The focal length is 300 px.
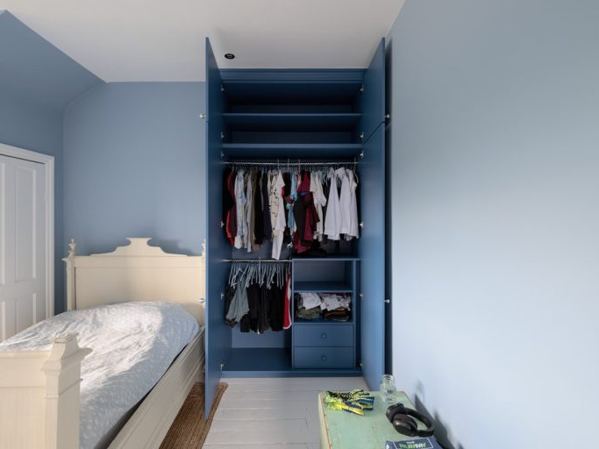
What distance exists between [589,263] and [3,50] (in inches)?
124

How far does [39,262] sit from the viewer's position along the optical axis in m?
2.47

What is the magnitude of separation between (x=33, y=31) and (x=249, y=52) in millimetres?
1426

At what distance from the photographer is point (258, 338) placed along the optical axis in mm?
2865

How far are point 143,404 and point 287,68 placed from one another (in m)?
2.48

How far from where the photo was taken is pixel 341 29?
196 centimetres

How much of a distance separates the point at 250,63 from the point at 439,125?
1.67 metres

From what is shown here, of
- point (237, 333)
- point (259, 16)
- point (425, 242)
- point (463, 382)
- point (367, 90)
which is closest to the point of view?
point (463, 382)

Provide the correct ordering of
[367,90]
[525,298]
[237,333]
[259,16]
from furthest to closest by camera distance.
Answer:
[237,333], [367,90], [259,16], [525,298]

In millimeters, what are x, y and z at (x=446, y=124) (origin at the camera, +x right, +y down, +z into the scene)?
(609, -412, 1249)

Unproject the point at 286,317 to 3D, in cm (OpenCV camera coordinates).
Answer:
(-12, 79, 254)

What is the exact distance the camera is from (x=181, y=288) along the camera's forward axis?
260 cm

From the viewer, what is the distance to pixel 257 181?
2544 millimetres

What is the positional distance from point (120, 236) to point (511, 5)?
3.00 metres

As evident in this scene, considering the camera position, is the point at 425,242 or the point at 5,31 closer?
the point at 425,242

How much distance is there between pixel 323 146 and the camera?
2.40 meters

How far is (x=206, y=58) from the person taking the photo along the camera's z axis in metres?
1.93

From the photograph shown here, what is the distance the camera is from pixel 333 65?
7.86 ft

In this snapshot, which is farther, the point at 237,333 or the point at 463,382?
the point at 237,333

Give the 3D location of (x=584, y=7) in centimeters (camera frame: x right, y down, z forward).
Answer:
(63, -48, 67)

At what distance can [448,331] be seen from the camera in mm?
1244

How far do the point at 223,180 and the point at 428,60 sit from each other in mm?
1687

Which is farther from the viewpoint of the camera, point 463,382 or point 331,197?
point 331,197
